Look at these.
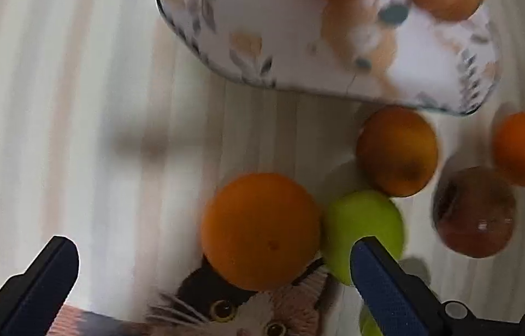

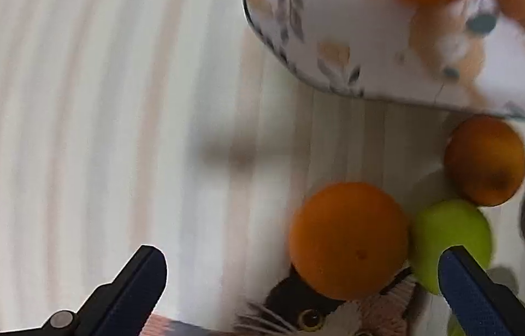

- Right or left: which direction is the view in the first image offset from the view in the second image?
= right
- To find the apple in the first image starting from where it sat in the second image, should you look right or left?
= left
